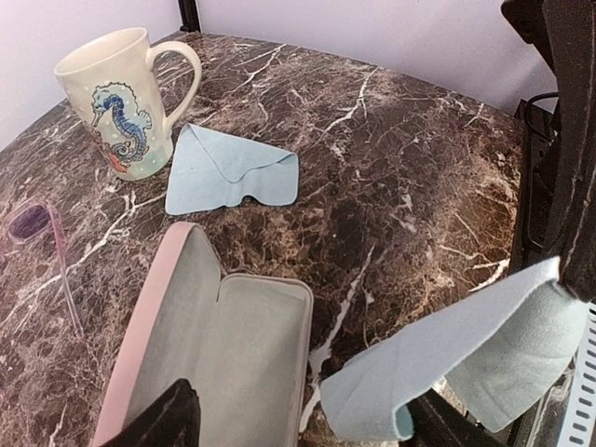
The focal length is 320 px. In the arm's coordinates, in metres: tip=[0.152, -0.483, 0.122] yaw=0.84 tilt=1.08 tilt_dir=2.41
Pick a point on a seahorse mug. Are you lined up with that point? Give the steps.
Seahorse mug: at (106, 78)
Spot straight below the gripper: (298, 416)
Error right in the picture ≈ -0.148 m
Error up in the picture ≈ 0.210 m
Picture right, in the arm's axes = (cos(yaw), sin(yaw)) = (cos(0.84), sin(0.84)) = (0.667, 0.745)
Picture up, in the arm's axes = (-sin(yaw), cos(yaw)) = (-0.745, 0.667)
Move = error right * picture right + error up * picture up = -0.148 * (0.667, 0.745) + 0.210 * (-0.745, 0.667) = (-0.255, 0.030) m
New position = tip + move = (0.152, -0.483) + (-0.255, 0.030) = (-0.103, -0.453) m
Length of the move = sqrt((-0.255)^2 + 0.030^2) = 0.257 m
Lined up (within 0.02 m)? 0.257 >= 0.02, so no
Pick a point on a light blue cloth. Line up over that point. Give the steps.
Light blue cloth: at (220, 168)
Spot straight below the gripper: (298, 416)
Error right in the picture ≈ -0.072 m
Error up in the picture ≈ 0.221 m
Picture right, in the arm's axes = (cos(yaw), sin(yaw)) = (cos(0.84), sin(0.84)) = (0.667, 0.745)
Picture up, in the arm's axes = (-sin(yaw), cos(yaw)) = (-0.745, 0.667)
Move = error right * picture right + error up * picture up = -0.072 * (0.667, 0.745) + 0.221 * (-0.745, 0.667) = (-0.213, 0.094) m
New position = tip + move = (0.152, -0.483) + (-0.213, 0.094) = (-0.061, -0.389) m
Length of the move = sqrt((-0.213)^2 + 0.094^2) = 0.233 m
Lined up to begin with (within 0.02 m)? 0.233 >= 0.02, so no
